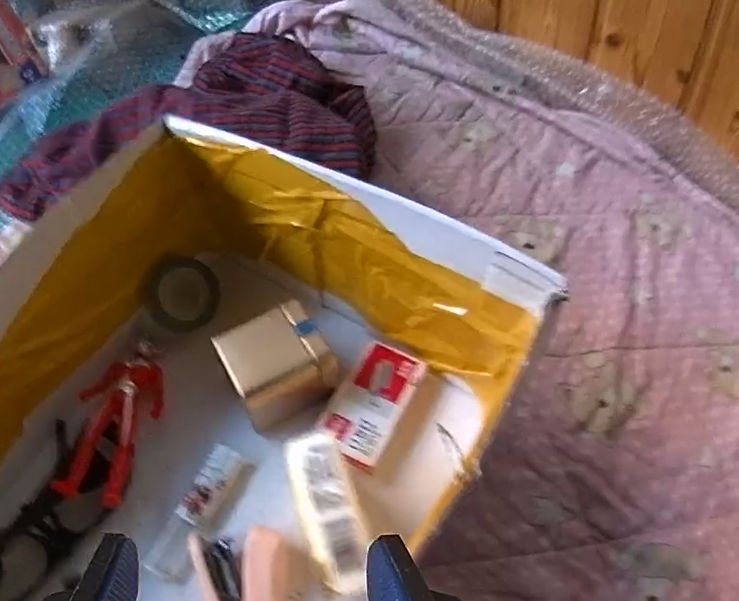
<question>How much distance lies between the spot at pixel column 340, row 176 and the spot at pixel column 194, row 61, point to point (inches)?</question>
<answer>13.9 in</answer>
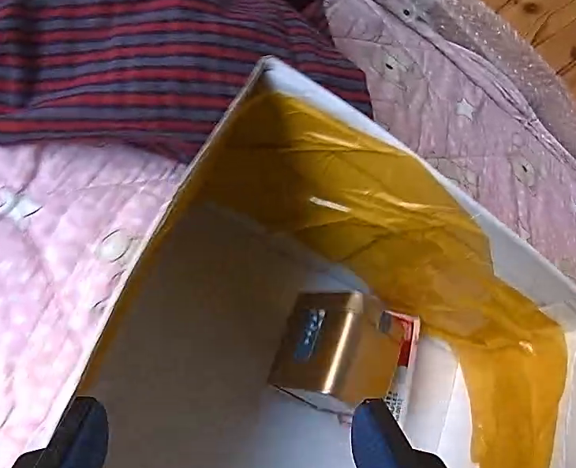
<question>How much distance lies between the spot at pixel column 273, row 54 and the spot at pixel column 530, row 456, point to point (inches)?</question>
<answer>10.2 in</answer>
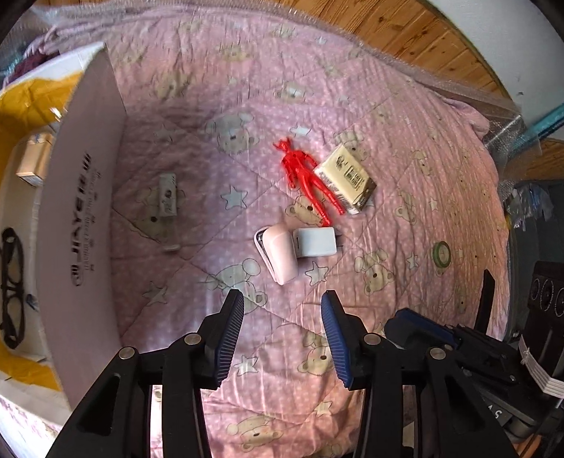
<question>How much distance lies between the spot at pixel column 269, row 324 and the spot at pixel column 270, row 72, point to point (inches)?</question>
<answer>13.9 in</answer>
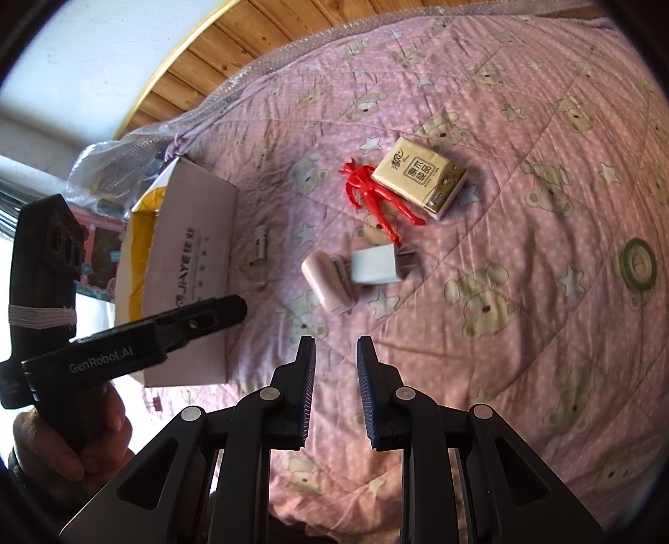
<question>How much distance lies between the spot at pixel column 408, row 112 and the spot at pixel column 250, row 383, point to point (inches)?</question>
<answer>15.0 in</answer>
